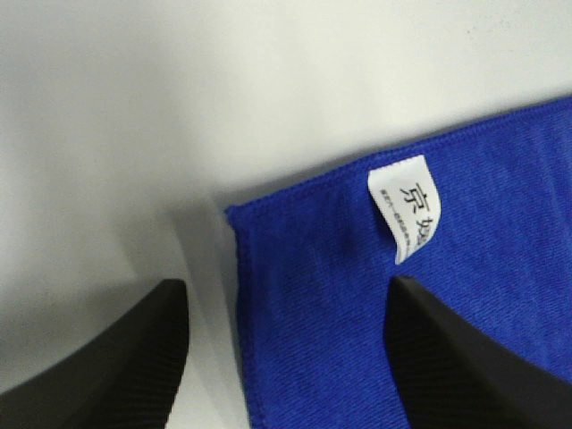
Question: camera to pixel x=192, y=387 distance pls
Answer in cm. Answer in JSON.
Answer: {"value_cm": 12.9}

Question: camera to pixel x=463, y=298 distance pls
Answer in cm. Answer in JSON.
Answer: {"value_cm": 16.9}

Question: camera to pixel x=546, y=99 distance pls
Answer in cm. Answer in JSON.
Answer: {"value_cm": 19.4}

